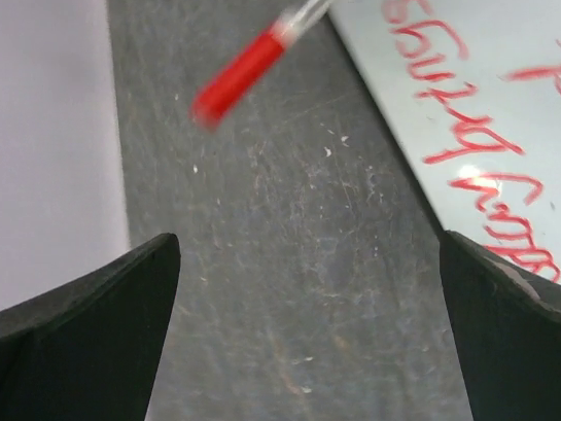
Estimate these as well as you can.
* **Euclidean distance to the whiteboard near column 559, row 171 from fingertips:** 23 centimeters
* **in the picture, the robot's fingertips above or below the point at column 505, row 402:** above
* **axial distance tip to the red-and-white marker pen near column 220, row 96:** 4 centimeters
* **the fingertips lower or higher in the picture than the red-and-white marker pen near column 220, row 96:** lower
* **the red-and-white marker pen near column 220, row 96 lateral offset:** left: 3 centimeters
